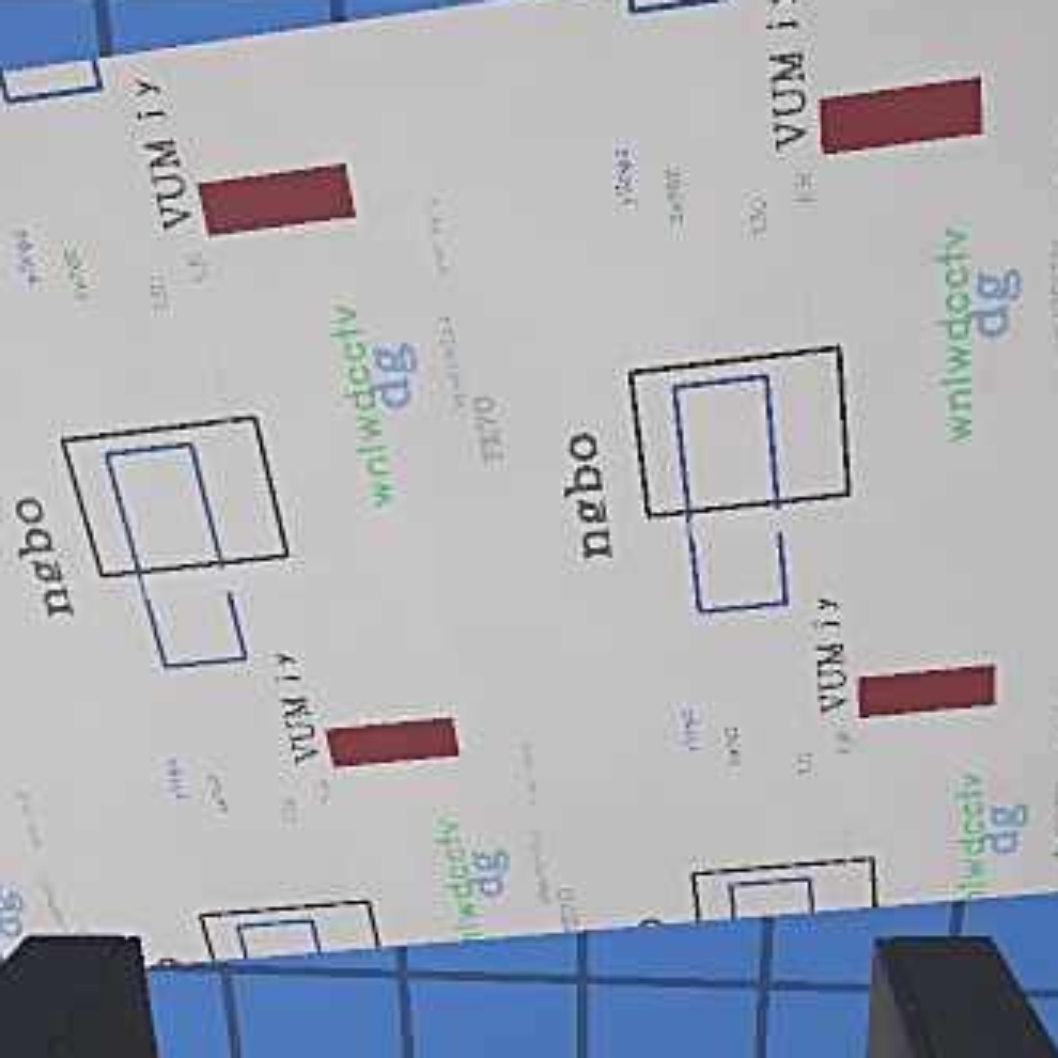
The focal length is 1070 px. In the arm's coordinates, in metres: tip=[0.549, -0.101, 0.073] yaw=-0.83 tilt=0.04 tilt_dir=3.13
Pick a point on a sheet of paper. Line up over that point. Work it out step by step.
Sheet of paper: pixel (556, 444)
Where the gripper would land: (595, 509)
Offset right in the image ≈ -0.008 m
Offset up in the image ≈ 0.015 m
Image right, in the arm's axes = (cos(yaw), sin(yaw)) = (cos(-0.83), sin(-0.83)) = (0.675, -0.738)
Image up, in the arm's axes = (-sin(yaw), cos(yaw)) = (0.738, 0.675)
Move = offset right × image right + offset up × image up = -0.008 × (0.675, -0.738) + 0.015 × (0.738, 0.675) = (0.006, 0.016) m
Goal = tip + move = (0.549, -0.101) + (0.006, 0.016) = (0.555, -0.085) m
Distance to move = √(0.006² + 0.016²) = 0.017 m
Lined up already (within 0.02 m)? 0.017 < 0.02, so yes
